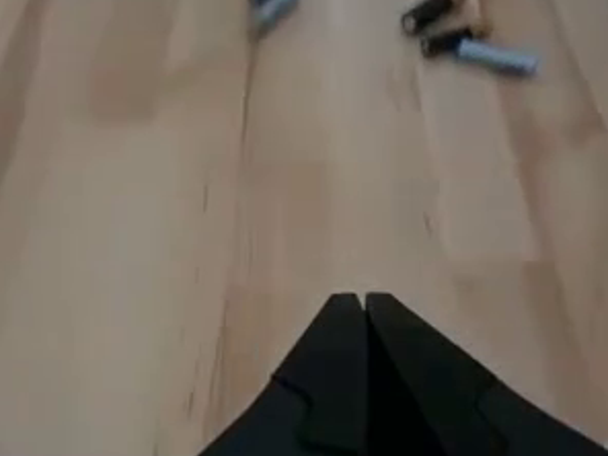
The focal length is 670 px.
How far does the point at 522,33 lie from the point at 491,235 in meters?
0.152

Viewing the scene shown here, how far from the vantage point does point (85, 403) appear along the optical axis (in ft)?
0.810

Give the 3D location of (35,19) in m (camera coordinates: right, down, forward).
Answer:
(-0.159, -0.124, 0.388)

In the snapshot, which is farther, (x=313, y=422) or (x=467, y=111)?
(x=467, y=111)

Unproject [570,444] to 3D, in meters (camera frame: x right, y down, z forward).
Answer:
(0.024, 0.020, 0.061)

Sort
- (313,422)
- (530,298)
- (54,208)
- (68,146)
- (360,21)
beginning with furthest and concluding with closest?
1. (360,21)
2. (68,146)
3. (54,208)
4. (530,298)
5. (313,422)

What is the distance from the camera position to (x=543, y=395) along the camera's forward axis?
25.0 cm

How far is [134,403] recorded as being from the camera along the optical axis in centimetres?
24.7

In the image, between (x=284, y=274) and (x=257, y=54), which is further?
(x=257, y=54)

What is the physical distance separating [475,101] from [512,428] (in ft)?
1.001

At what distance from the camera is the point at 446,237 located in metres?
0.295

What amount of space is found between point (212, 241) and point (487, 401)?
0.757 feet

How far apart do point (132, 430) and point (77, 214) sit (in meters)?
0.107

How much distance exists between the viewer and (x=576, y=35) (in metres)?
0.383

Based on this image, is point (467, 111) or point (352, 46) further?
point (352, 46)

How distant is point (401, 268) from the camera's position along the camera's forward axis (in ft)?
0.933

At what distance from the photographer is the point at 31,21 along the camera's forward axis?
15.29 inches

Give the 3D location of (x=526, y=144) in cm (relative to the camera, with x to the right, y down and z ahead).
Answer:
(11.0, -4.1, 33.0)

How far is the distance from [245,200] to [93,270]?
0.074 meters

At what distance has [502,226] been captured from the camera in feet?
0.978

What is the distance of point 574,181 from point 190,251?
18.2 cm

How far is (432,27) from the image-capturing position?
0.387m

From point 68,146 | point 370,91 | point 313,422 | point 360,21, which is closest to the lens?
point 313,422
